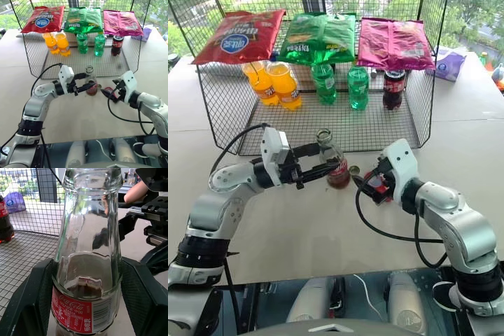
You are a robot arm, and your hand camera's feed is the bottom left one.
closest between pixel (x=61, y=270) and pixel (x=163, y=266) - pixel (x=61, y=270)
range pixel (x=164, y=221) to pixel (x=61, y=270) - 121 millimeters
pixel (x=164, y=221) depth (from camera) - 148 millimeters
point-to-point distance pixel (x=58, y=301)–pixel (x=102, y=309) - 29 millimeters
